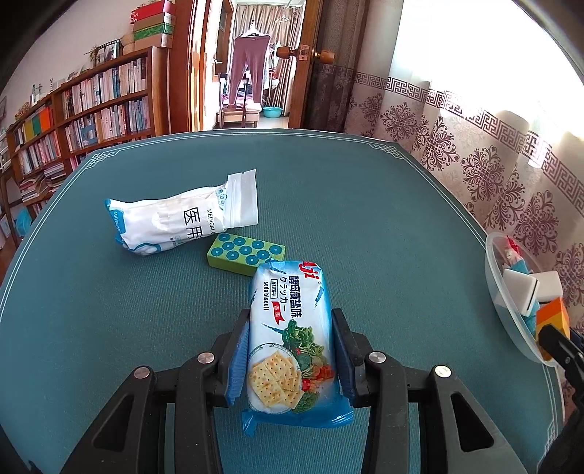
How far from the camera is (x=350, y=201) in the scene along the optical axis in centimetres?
27.4

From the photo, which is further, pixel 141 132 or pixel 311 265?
pixel 141 132

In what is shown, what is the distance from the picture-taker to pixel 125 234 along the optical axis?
141 mm

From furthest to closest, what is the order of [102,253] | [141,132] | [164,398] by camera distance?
[141,132]
[102,253]
[164,398]

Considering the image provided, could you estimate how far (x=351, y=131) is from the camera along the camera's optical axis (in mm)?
785

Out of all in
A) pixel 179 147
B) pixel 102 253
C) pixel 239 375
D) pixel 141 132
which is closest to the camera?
pixel 239 375

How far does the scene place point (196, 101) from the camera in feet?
3.75

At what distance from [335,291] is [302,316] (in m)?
0.08

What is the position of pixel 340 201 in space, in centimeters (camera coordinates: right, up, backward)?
(5.8, 6.8, -27.0)

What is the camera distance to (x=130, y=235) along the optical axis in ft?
0.47

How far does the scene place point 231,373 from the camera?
74 millimetres

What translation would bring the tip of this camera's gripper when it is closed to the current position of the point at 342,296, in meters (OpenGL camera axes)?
(0.040, 0.002, -0.048)

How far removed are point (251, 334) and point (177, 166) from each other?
0.30m

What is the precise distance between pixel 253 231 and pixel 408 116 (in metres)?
0.67

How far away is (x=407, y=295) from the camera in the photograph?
0.19 metres

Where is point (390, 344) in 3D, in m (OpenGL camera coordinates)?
(0.075, -0.068, -0.154)

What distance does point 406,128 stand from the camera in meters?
0.58

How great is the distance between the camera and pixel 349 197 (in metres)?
0.28

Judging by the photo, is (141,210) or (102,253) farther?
(102,253)

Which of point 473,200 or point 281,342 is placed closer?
point 281,342

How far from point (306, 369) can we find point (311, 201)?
208 millimetres

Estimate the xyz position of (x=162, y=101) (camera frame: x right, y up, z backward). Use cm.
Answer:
(-76.1, 90.3, -90.9)

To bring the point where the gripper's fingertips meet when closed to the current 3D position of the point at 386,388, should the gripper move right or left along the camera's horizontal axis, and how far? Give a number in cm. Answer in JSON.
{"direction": "right", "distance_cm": 3.1}

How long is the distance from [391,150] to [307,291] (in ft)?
1.60

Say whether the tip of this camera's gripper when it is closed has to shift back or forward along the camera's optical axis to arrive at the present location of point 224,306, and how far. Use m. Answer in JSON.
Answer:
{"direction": "forward", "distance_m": 0.030}

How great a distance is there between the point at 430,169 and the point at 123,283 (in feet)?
1.92

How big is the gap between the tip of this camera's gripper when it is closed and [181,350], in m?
0.08
